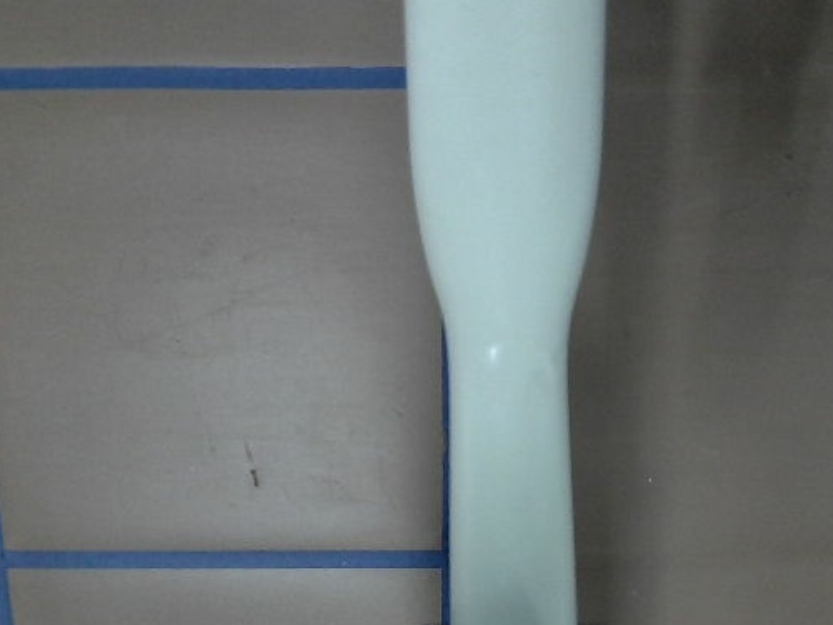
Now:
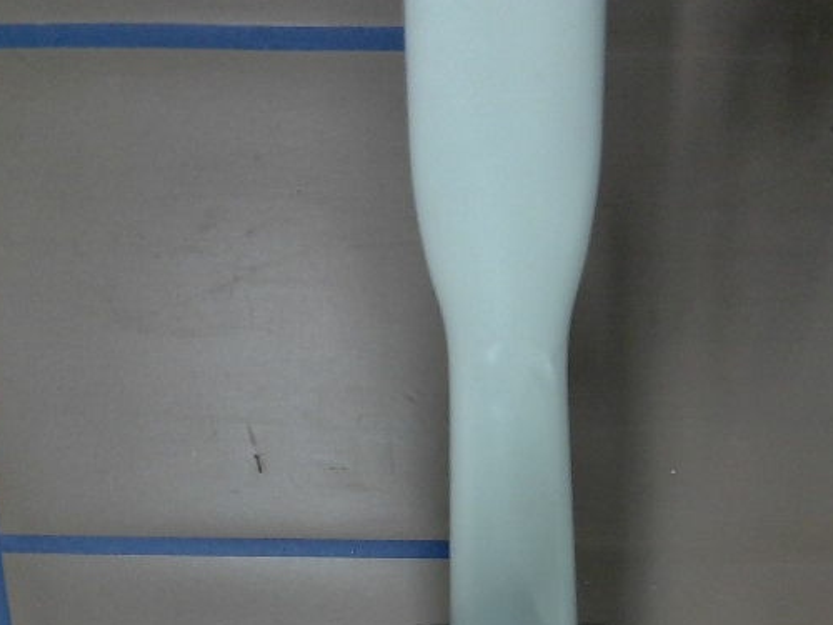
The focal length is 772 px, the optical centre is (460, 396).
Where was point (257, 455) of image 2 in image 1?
[253, 470]
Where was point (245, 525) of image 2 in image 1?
[242, 538]
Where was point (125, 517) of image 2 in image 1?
[126, 532]
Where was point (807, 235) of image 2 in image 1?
[768, 255]
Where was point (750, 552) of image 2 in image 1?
[726, 557]
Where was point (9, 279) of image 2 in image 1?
[18, 304]
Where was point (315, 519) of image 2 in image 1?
[309, 531]
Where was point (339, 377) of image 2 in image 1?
[331, 394]
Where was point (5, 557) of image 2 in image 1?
[10, 572]
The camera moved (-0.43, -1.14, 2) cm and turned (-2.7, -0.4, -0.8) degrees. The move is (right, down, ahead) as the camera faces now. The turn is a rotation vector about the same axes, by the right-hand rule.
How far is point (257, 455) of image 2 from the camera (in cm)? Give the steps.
Match in image 1: (253, 470)
Lens distortion: small
Without the rotation = (253, 470) rotated by (2.7, 0.4, 0.8) degrees = (259, 430)
Shift in y = 430 - 455 = -25 px
Pixels from centre = 430 - 396 = 34 px
Depth = (focal length * move down - pixels from centre * move ahead) / shift = (772 * (-1.14) - 34 * 2) / (-25) = (-880.08 - 68) / (-25) = -948.08 / (-25) = 37.9 cm
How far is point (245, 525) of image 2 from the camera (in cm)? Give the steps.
Match in image 1: (242, 538)
Lens distortion: small
Without the rotation = (242, 538) rotated by (2.7, 0.4, 0.8) degrees = (248, 497)
Shift in y = 497 - 525 = -28 px
Pixels from centre = 497 - 396 = 101 px
Depth = (focal length * move down - pixels from centre * move ahead) / shift = (772 * (-1.14) - 101 * 2) / (-28) = (-880.08 - 202) / (-28) = -1082.08 / (-28) = 38.6 cm
